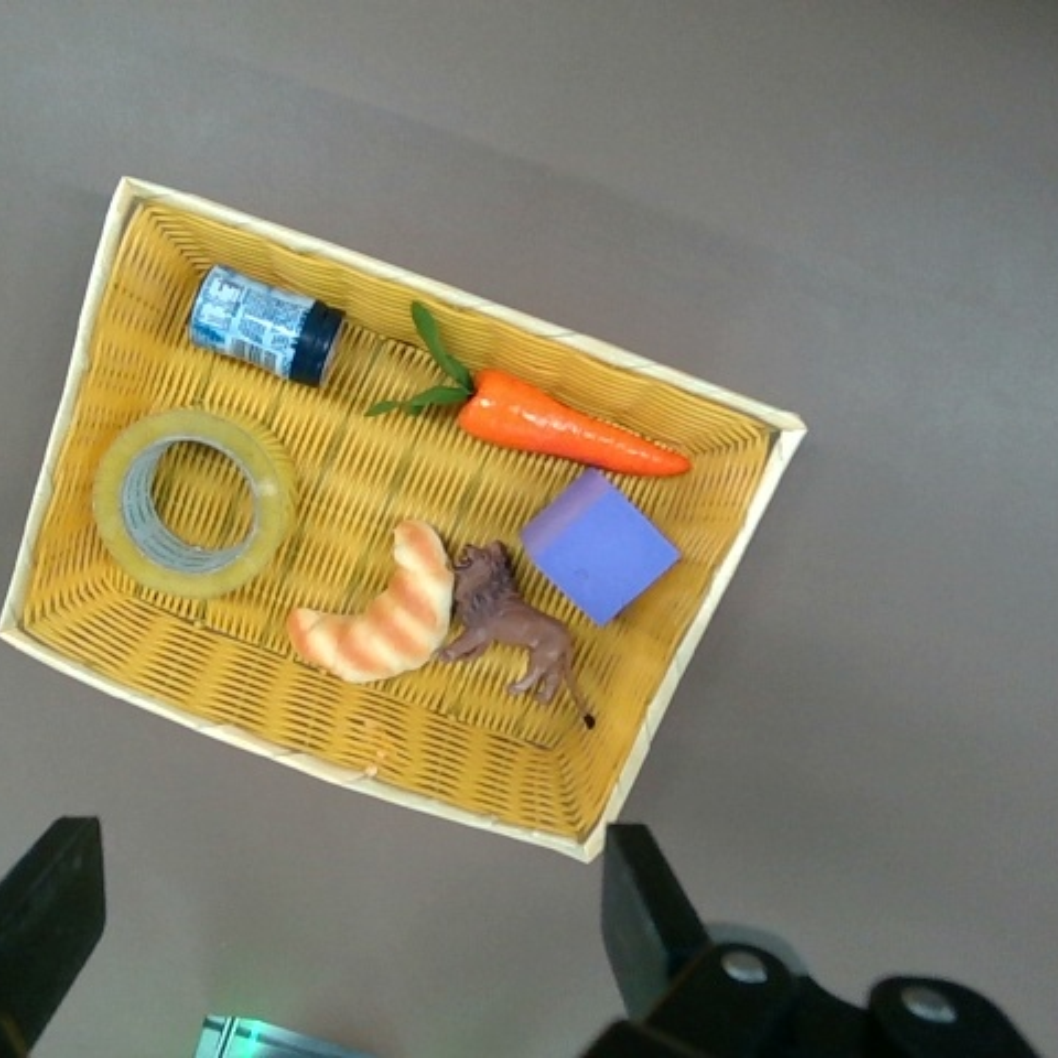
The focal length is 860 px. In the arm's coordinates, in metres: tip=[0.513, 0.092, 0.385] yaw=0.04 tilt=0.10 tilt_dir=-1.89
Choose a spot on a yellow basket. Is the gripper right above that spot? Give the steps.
Yellow basket: at (435, 739)
Where the gripper would land: (416, 498)
Gap right in the picture ≈ 0.012 m
Gap up in the picture ≈ -0.153 m
Picture right, in the arm's axes = (cos(yaw), sin(yaw)) = (cos(0.04), sin(0.04)) = (0.999, 0.040)
Picture up, in the arm's axes = (-sin(yaw), cos(yaw)) = (-0.040, 0.999)
Move = gap right × picture right + gap up × picture up = 0.012 × (0.999, 0.040) + (-0.153) × (-0.040, 0.999) = (0.018, -0.152) m
Goal = tip + move = (0.513, 0.092) + (0.018, -0.152) = (0.531, -0.060) m
Length of the move = √(0.018² + (-0.152)²) = 0.153 m
Lined up (within 0.02 m)? 0.153 ≥ 0.02, so no
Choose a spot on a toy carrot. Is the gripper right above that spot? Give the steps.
Toy carrot: at (508, 413)
Where the gripper would land: (416, 498)
Gap right in the picture ≈ 0.054 m
Gap up in the picture ≈ 0.056 m
Picture right, in the arm's axes = (cos(yaw), sin(yaw)) = (cos(0.04), sin(0.04)) = (0.999, 0.040)
Picture up, in the arm's axes = (-sin(yaw), cos(yaw)) = (-0.040, 0.999)
Move = gap right × picture right + gap up × picture up = 0.054 × (0.999, 0.040) + 0.056 × (-0.040, 0.999) = (0.052, 0.058) m
Goal = tip + move = (0.513, 0.092) + (0.052, 0.058) = (0.565, 0.150) m
Length of the move = √(0.052² + 0.058²) = 0.078 m
Lined up (within 0.02 m)? 0.078 ≥ 0.02, so no
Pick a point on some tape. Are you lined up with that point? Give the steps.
Tape: at (155, 556)
Where the gripper would land: (416, 498)
Gap right in the picture ≈ -0.153 m
Gap up in the picture ≈ -0.026 m
Picture right, in the arm's axes = (cos(yaw), sin(yaw)) = (cos(0.04), sin(0.04)) = (0.999, 0.040)
Picture up, in the arm's axes = (-sin(yaw), cos(yaw)) = (-0.040, 0.999)
Move = gap right × picture right + gap up × picture up = -0.153 × (0.999, 0.040) + (-0.026) × (-0.040, 0.999) = (-0.152, -0.032) m
Goal = tip + move = (0.513, 0.092) + (-0.152, -0.032) = (0.361, 0.060) m
Length of the move = √((-0.152)² + (-0.032)²) = 0.155 m
Lined up (within 0.02 m)? 0.155 ≥ 0.02, so no
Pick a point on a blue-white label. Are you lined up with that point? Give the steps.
Blue-white label: at (247, 320)
Where the gripper would land: (416, 498)
Gap right in the picture ≈ -0.090 m
Gap up in the picture ≈ 0.110 m
Picture right, in the arm's axes = (cos(yaw), sin(yaw)) = (cos(0.04), sin(0.04)) = (0.999, 0.040)
Picture up, in the arm's axes = (-sin(yaw), cos(yaw)) = (-0.040, 0.999)
Move = gap right × picture right + gap up × picture up = -0.090 × (0.999, 0.040) + 0.110 × (-0.040, 0.999) = (-0.094, 0.106) m
Goal = tip + move = (0.513, 0.092) + (-0.094, 0.106) = (0.419, 0.198) m
Length of the move = √((-0.094)² + 0.106²) = 0.142 m
Lined up (within 0.02 m)? 0.142 ≥ 0.02, so no
